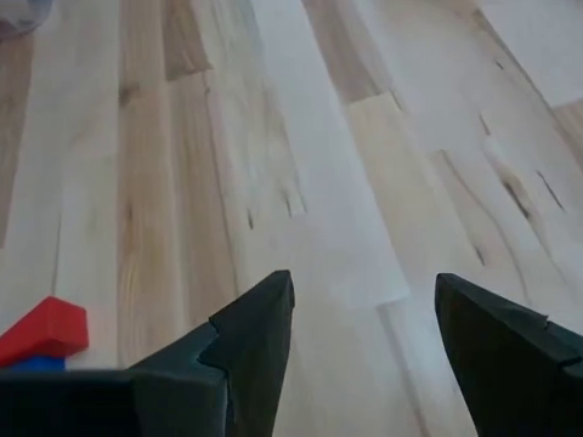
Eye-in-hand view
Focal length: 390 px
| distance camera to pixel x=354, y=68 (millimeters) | 306 |
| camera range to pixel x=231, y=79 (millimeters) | 331 |
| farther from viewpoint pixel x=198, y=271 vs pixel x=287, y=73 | pixel x=287, y=73 |
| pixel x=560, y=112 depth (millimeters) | 245 |
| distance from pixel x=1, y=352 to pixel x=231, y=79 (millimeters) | 239 |
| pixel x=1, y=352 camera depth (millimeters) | 230 |
